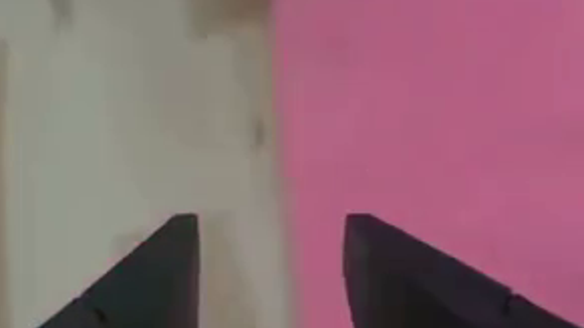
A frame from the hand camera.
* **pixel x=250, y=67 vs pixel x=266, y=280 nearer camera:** pixel x=266, y=280
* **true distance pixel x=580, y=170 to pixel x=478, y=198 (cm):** 3.4
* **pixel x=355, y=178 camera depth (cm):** 21.5
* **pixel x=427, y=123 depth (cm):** 22.5
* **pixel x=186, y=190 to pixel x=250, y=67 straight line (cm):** 5.4
